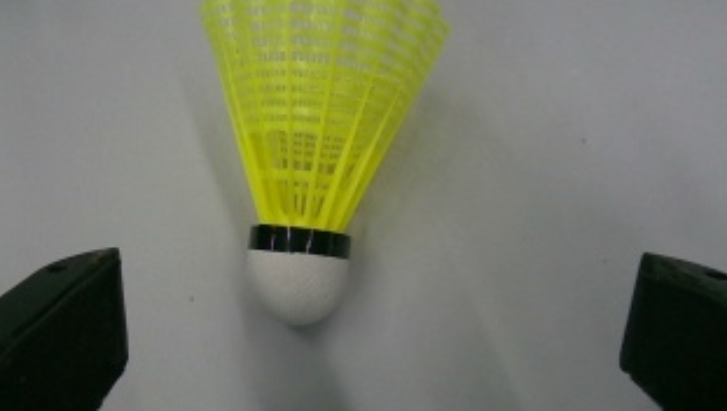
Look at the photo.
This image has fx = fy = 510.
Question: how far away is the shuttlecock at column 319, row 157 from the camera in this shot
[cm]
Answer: 12 cm.

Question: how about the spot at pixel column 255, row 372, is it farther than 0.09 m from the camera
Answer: Yes.

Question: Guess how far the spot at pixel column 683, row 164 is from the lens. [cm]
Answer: 16 cm.

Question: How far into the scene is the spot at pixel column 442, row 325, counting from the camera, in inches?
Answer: 5 in.

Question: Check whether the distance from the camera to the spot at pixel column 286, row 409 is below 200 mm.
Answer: Yes.

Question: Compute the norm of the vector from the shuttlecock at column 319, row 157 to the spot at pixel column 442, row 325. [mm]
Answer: 57 mm.

